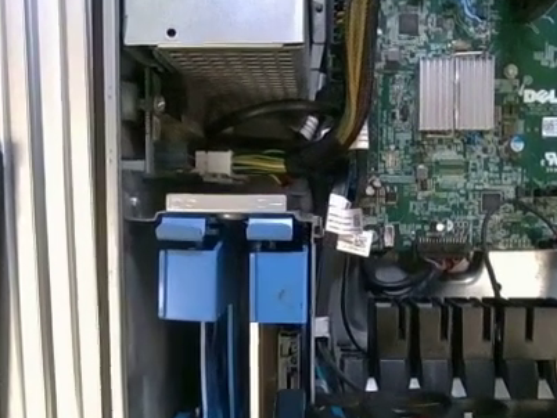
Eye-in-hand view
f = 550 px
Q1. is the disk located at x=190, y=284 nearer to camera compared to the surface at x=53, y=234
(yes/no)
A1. Yes.

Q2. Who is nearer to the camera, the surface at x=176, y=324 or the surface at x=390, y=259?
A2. surface at x=176, y=324

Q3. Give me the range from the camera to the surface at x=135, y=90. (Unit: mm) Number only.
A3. 209

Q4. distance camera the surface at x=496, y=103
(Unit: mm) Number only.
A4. 329

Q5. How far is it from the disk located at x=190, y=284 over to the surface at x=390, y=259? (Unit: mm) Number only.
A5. 169

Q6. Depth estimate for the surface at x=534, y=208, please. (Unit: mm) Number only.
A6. 328

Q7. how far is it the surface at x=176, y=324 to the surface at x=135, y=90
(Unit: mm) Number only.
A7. 104

